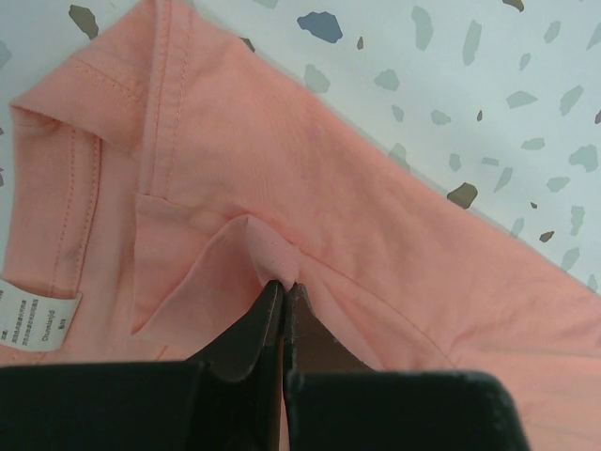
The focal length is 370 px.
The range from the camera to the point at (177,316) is 16.9 centimeters.
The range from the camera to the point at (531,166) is 19.8 centimeters.
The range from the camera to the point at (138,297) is 16.2 centimeters.
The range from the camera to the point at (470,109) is 18.1 centimeters.
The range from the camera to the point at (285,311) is 11.3 centimeters.
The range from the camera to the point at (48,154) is 13.9 centimeters.
